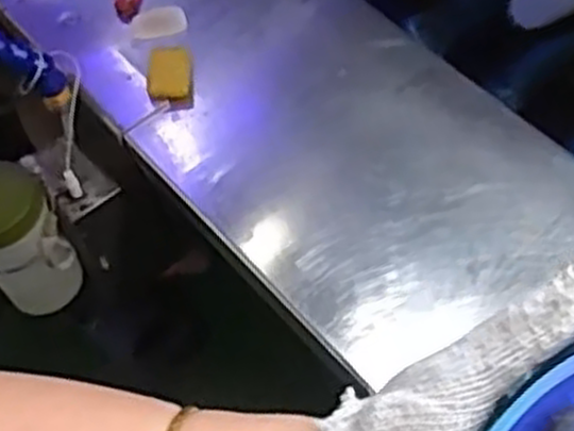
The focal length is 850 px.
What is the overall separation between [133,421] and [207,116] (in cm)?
38.4

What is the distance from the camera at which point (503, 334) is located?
289mm

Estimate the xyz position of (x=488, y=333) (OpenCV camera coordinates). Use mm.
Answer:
(69, 40, 292)

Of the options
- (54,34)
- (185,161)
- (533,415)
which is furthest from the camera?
(54,34)

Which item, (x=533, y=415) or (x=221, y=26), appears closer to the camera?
(x=533, y=415)

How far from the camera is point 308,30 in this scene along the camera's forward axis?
71.9cm

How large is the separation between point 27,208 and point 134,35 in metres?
0.171

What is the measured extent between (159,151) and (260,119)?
0.085 metres

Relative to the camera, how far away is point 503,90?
2.316 feet

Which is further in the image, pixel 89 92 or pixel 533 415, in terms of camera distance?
pixel 89 92

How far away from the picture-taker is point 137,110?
2.258 feet

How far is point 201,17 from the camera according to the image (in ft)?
2.418

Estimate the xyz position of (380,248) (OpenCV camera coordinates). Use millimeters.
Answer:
(66, 23, 606)

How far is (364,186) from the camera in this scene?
2.063ft

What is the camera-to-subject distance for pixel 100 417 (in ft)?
1.117

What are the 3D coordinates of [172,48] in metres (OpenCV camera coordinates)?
(-0.097, -0.141, 0.711)

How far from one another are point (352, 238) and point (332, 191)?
43mm

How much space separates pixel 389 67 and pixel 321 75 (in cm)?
5.6

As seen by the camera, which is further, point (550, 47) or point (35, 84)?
point (550, 47)

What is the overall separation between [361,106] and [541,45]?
0.676 ft

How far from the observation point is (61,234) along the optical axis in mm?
723

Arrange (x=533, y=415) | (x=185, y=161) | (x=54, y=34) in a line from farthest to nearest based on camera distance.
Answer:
(x=54, y=34) → (x=185, y=161) → (x=533, y=415)

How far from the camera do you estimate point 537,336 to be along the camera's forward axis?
28.3cm
